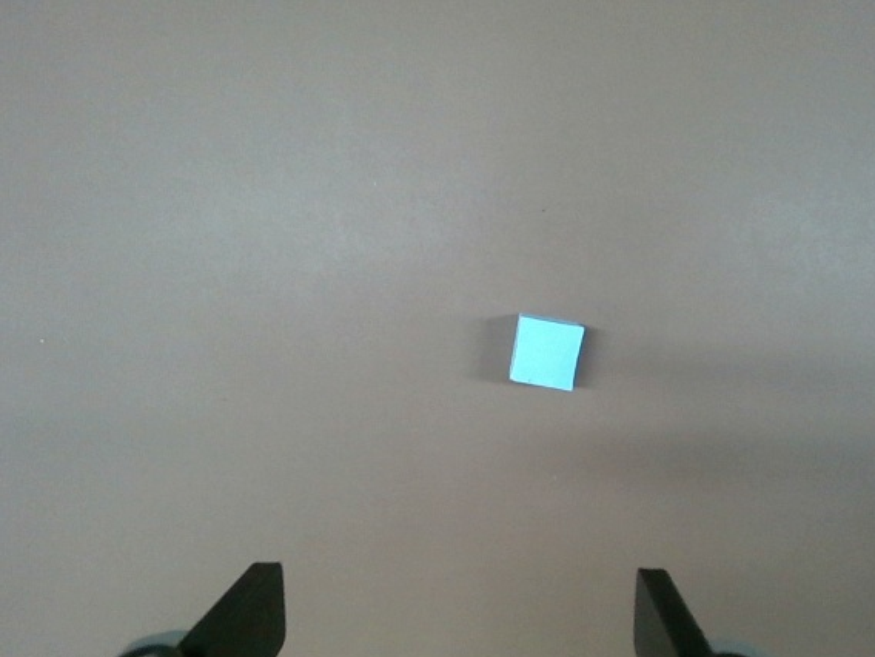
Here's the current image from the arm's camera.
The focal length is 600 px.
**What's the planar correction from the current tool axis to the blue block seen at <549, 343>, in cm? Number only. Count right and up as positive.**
[5.6, 5.9]

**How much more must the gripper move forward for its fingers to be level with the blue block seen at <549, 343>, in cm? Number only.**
38.8

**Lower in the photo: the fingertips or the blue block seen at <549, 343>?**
the fingertips

